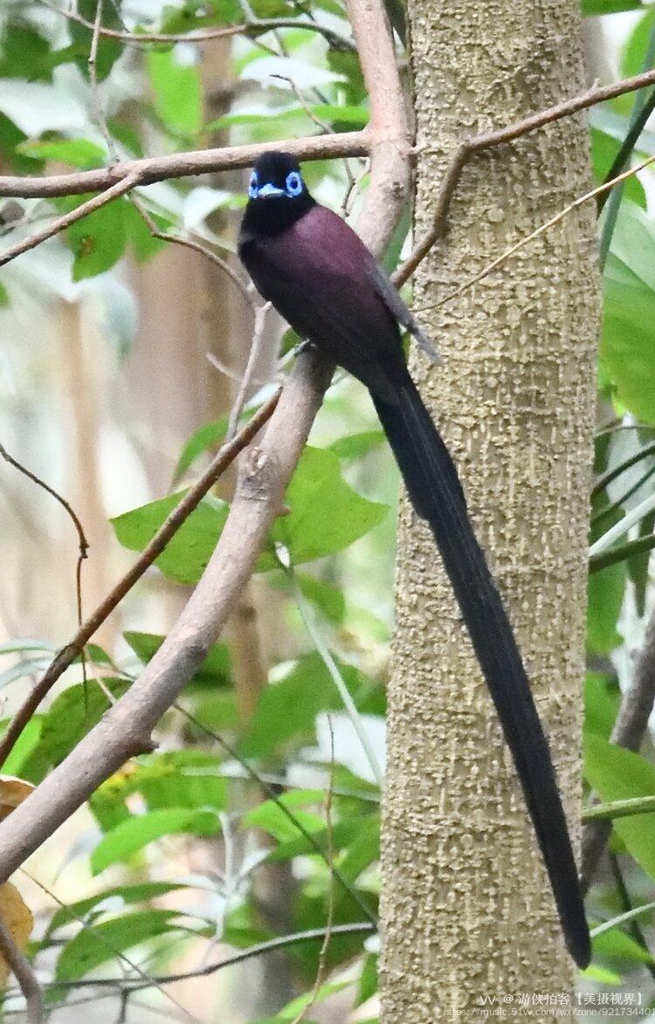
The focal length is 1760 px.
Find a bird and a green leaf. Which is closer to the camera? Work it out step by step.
Bird: at (373, 353), depth ≈ 76.5 cm
Green leaf: at (297, 531), depth ≈ 92.6 cm
Depths: 76.5 < 92.6
Answer: bird
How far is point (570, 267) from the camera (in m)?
0.812
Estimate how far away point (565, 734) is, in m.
0.803
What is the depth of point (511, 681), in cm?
72.6
